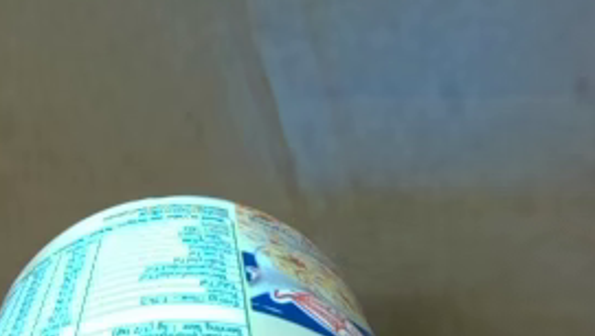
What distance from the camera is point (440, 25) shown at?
6.70 inches

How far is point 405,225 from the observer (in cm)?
19.9

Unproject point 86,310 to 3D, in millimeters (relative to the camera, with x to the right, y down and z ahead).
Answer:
(-24, 16, 78)

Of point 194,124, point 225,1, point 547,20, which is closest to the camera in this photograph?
point 547,20

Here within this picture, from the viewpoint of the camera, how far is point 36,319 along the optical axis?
3.22 inches

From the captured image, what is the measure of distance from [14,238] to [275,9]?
146mm

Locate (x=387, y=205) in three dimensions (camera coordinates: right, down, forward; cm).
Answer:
(2.4, 1.0, 19.8)

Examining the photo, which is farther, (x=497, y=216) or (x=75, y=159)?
(x=75, y=159)

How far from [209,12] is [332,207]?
0.210ft

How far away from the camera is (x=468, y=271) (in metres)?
0.200

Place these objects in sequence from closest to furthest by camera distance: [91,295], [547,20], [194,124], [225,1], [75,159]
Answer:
1. [91,295]
2. [547,20]
3. [225,1]
4. [194,124]
5. [75,159]

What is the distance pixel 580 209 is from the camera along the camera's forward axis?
0.181m

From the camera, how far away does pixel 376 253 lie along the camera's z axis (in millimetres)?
207

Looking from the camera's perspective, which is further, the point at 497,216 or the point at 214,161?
the point at 214,161

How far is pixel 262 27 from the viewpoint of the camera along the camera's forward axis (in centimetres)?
18.4

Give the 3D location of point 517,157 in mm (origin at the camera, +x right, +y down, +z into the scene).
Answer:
(52, -2, 180)

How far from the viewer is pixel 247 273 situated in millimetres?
86

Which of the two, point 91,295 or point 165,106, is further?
point 165,106

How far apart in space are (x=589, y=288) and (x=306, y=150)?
8.0 cm

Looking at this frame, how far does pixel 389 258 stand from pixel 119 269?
130 millimetres

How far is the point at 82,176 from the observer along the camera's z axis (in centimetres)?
23.1

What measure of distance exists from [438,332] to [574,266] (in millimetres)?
44
